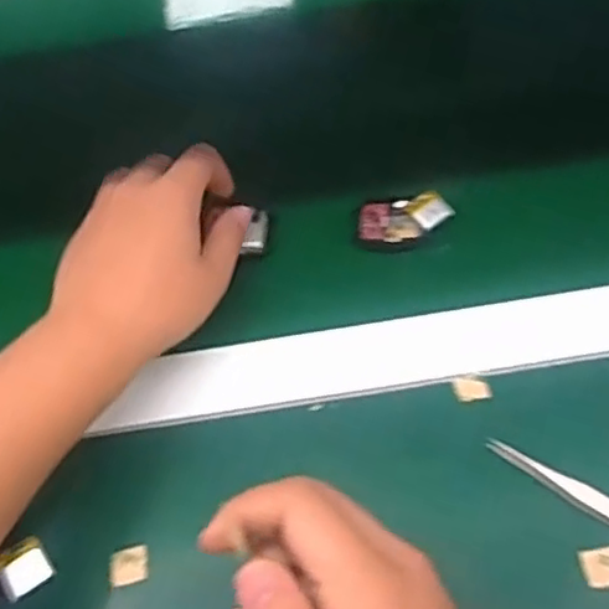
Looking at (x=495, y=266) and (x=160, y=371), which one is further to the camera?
(x=495, y=266)

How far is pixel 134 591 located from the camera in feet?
1.281

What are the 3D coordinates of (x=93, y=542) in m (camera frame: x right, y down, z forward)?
(-0.099, 0.111, 0.403)

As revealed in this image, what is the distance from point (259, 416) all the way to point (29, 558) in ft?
0.400

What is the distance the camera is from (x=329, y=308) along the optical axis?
1.882 feet

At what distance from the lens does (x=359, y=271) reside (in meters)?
0.570

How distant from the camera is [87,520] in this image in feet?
1.340

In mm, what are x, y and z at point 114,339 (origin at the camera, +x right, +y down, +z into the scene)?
(-88, 15, 385)

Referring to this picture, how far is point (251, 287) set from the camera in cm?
56.6

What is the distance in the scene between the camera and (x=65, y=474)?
1.380 feet

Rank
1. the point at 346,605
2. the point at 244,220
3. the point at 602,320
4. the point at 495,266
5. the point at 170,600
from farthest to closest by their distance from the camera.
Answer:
1. the point at 495,266
2. the point at 244,220
3. the point at 602,320
4. the point at 170,600
5. the point at 346,605

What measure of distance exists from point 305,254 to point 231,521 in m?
0.297

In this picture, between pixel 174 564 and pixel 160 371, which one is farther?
pixel 160 371

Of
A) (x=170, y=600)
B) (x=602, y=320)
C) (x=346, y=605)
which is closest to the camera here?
(x=346, y=605)

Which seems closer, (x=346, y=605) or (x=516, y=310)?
(x=346, y=605)

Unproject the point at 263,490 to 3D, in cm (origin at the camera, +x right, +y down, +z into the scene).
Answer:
(-1.4, 6.5, 29.6)

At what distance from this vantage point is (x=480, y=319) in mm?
442

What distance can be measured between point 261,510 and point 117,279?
0.157 m

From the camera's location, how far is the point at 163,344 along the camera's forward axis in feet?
1.348

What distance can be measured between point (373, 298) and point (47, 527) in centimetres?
26.2

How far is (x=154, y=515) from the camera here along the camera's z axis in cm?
40.5

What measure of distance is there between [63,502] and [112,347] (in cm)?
8.6

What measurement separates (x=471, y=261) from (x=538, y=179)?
0.245 feet
